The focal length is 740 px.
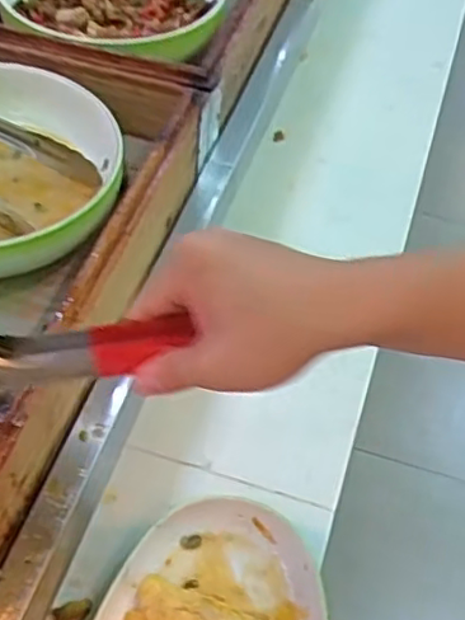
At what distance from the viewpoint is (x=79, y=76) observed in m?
0.719

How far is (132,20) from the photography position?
855 millimetres

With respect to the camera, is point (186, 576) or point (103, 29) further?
point (103, 29)

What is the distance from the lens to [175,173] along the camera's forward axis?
694mm

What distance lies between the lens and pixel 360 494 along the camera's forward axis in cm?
151.1

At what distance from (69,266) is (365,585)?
40.23 inches

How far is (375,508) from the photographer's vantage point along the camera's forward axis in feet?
4.917

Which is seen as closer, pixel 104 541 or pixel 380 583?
pixel 104 541

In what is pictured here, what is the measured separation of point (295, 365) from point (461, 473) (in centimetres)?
130.2

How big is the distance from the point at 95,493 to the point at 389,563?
96.8cm

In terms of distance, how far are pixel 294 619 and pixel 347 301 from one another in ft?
1.175

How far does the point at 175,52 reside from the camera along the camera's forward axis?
752 mm

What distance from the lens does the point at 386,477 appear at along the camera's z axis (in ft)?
5.016

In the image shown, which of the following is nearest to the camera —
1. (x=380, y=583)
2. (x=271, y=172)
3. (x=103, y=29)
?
(x=103, y=29)

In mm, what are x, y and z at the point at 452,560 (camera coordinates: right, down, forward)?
(445, 505, 1459)

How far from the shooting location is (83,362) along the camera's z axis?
39.4 centimetres

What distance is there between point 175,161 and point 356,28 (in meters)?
0.699

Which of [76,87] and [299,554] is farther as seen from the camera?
[76,87]

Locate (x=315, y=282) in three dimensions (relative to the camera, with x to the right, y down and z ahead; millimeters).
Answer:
(38, -12, 354)

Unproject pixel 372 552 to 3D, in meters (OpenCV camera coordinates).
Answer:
(0.283, 0.486, 1.451)

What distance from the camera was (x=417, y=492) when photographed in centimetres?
152.2

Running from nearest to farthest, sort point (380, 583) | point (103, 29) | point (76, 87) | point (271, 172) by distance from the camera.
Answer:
point (76, 87), point (103, 29), point (271, 172), point (380, 583)

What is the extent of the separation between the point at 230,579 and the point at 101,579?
0.113 metres
